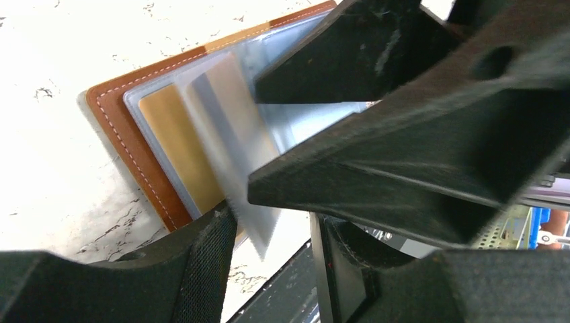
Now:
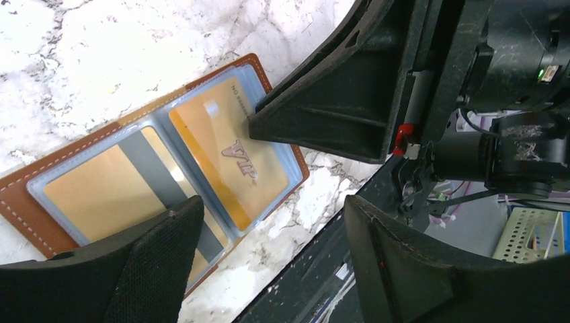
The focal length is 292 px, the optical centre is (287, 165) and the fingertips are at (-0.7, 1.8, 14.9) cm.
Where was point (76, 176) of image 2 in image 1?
[165, 96]
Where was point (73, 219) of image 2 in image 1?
[162, 139]
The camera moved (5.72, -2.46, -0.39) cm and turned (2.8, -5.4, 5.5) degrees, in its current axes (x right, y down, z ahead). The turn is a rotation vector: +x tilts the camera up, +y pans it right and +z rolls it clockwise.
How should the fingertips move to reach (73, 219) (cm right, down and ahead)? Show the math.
Same point in image 1: (162, 139)
Lens distortion: small
With the camera's turn undone = (162, 139) rotated by (-2.8, 5.4, -5.5) degrees = (192, 164)
Shift in x = 192 − 73 = 119 px
Pixels from centre = 192 − 287 = -95 px
Depth = (focal length × move right − pixels from centre × move ahead) ÷ shift = (292 × 5.72 − (-95) × (-0.39)) ÷ 119 = (1670.24 − 37.05) ÷ 119 = 1633.19 ÷ 119 = 13.7 cm
Right of the camera ≈ -10.2 cm
Down from the camera ≈ 2.6 cm
Offset = (right, down, depth) − fingertips = (-10.2, 2.6, 13.7) − (-0.7, 1.8, 14.9) = (-9.5, 0.8, -1.2) cm
Would closing now pinch that exact spot? no
